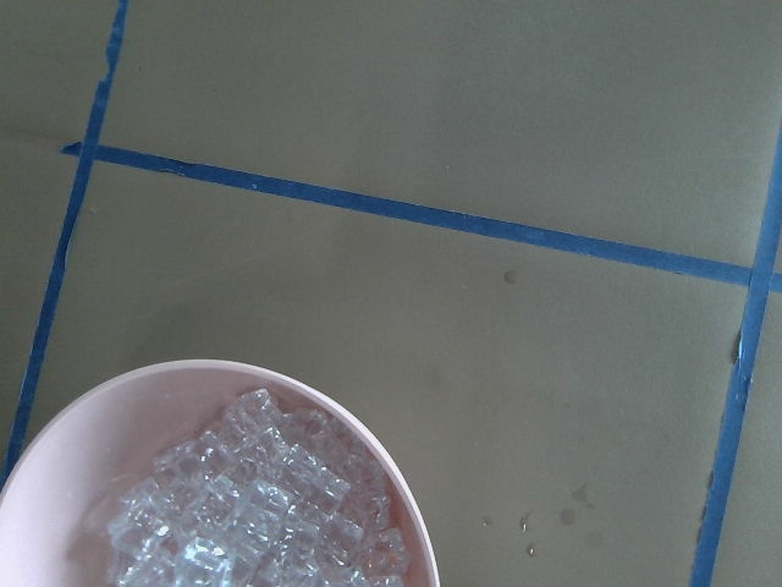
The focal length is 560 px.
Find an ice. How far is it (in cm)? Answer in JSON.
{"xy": [273, 500], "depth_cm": 28.2}
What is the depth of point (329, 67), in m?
0.342
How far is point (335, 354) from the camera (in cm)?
33.0
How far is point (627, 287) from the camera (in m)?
0.311
